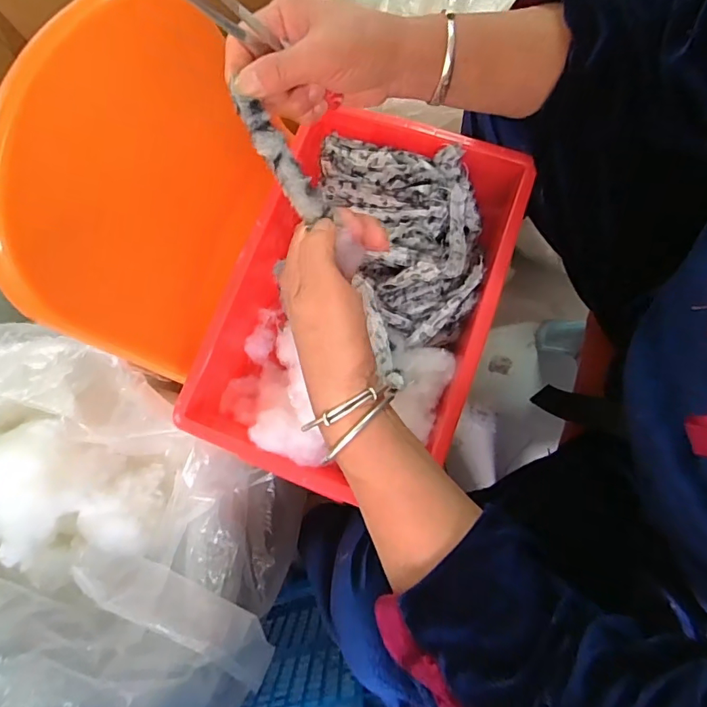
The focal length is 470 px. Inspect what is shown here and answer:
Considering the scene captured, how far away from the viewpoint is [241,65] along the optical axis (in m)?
0.286

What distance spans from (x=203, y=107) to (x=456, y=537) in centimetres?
38.7

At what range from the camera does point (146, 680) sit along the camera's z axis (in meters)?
0.418

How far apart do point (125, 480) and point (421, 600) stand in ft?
1.158

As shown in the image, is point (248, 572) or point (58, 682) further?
point (248, 572)

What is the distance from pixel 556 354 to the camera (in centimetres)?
77.6

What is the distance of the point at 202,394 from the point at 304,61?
338mm

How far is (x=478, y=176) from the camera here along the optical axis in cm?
49.2

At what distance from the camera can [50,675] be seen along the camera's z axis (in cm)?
39.1

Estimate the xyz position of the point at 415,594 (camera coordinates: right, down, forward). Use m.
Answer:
(0.035, 0.134, 0.287)

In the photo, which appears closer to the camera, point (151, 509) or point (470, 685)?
point (470, 685)

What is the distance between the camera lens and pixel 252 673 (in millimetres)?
450

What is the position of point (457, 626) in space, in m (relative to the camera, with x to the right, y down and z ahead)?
(0.058, 0.149, 0.282)

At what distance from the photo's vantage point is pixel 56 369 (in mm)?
498

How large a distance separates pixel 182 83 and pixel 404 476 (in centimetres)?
34.6

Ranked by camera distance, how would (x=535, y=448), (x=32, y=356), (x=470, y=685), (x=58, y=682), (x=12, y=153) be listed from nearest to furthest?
(x=470, y=685) → (x=12, y=153) → (x=58, y=682) → (x=32, y=356) → (x=535, y=448)

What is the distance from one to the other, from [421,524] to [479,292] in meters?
0.249

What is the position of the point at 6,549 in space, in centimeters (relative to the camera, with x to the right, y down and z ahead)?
(-30.4, 16.7, 43.1)

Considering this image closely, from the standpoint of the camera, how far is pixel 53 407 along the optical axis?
1.613 feet

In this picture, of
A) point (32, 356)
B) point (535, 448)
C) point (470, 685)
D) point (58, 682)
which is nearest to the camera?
point (470, 685)

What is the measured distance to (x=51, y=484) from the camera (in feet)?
1.529

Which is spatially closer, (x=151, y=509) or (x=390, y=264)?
(x=390, y=264)

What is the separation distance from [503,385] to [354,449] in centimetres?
60.3
